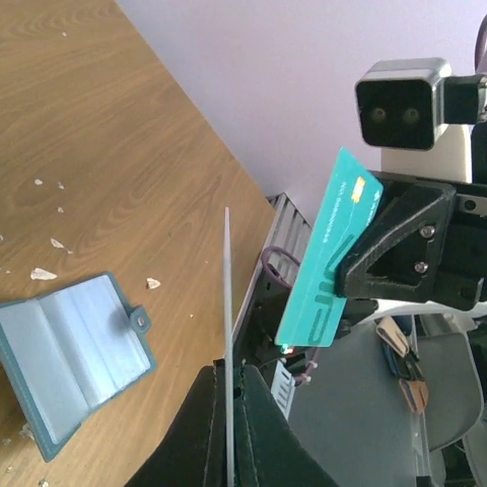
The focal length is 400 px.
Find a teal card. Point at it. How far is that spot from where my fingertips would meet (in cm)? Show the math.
Where the fingertips would meet: pixel (230, 390), depth ≈ 9.5 cm
Teal card: pixel (352, 197), depth ≈ 18.0 cm
Ahead = object depth - fingertip depth = 18.0 - 9.5 = 8.5 cm
Right of the fingertips ≈ 5.6 cm
Down from the fingertips ≈ -5.7 cm
Straight-line distance = √(ahead² + right² + down²) = √(8.5² + 5.6² + (-5.7)²) = 11.7 cm
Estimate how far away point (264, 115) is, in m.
0.68
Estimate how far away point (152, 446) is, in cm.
34.9
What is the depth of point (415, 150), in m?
0.22
